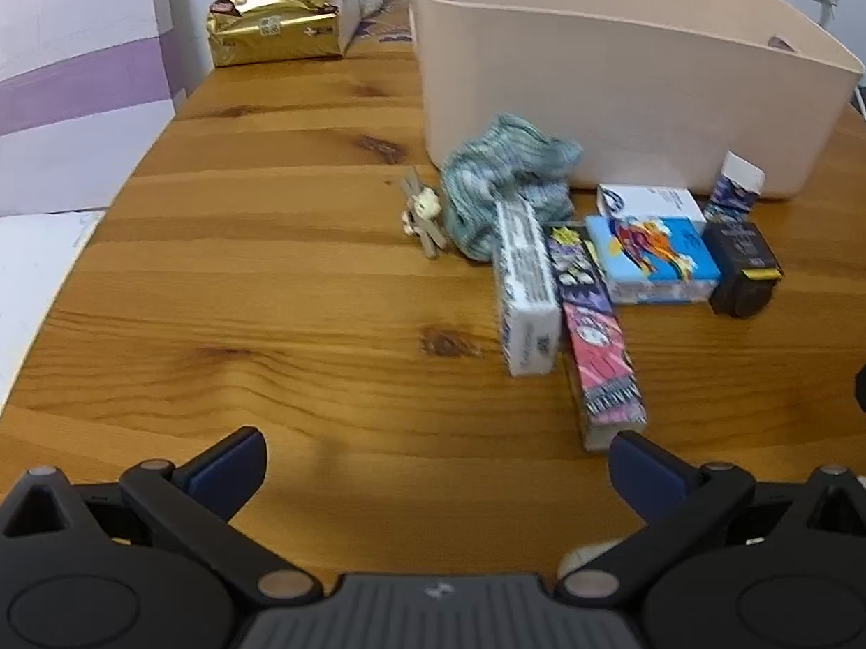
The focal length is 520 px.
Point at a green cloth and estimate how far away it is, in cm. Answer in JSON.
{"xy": [501, 173], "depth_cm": 23.0}
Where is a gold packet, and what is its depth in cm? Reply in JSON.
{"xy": [275, 24], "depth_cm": 41.2}
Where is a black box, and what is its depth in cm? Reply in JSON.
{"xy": [742, 265], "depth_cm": 22.7}
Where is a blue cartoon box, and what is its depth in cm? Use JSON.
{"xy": [651, 257], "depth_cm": 24.2}
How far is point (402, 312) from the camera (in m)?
0.249
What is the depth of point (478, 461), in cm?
20.0
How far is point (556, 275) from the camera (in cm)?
23.2
